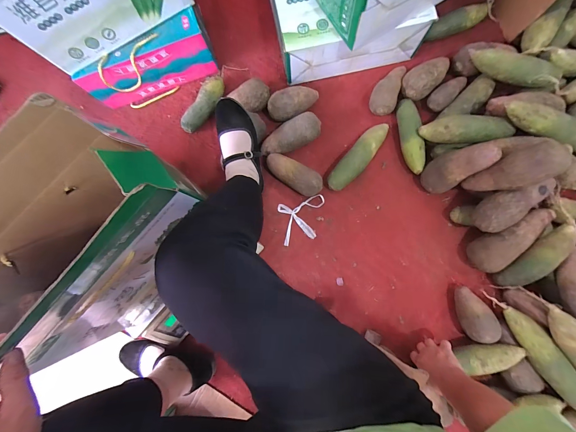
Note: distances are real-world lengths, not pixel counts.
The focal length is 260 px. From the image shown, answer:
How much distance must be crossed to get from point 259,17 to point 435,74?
0.519m

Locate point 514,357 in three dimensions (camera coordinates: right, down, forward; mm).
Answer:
(483, 301, 553)

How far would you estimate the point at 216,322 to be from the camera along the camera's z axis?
0.290m

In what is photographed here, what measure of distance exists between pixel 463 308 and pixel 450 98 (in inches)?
20.18

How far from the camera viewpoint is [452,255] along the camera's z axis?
0.657m

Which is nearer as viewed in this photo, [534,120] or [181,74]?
[534,120]

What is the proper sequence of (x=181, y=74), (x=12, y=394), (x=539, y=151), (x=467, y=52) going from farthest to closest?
1. (x=181, y=74)
2. (x=467, y=52)
3. (x=539, y=151)
4. (x=12, y=394)

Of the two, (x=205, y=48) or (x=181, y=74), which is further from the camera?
(x=181, y=74)

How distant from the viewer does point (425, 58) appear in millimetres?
712

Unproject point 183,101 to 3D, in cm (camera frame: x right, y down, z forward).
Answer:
(-30.8, -33.6, 76.2)

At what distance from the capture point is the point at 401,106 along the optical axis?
66.7cm

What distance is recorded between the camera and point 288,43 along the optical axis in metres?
0.601

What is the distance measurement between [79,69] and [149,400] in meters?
0.746

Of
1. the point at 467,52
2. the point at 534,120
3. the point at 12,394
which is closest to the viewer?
the point at 12,394

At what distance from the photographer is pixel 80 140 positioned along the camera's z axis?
0.334m

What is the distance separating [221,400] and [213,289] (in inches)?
21.26

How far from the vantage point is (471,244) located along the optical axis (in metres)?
0.633

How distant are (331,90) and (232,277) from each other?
63.1cm

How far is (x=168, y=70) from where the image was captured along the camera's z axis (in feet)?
2.283

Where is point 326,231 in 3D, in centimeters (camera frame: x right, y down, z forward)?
(10.3, 4.1, 68.5)

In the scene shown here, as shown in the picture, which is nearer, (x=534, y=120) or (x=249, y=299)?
(x=249, y=299)

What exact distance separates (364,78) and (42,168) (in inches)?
29.05

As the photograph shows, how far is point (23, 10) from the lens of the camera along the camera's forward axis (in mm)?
487
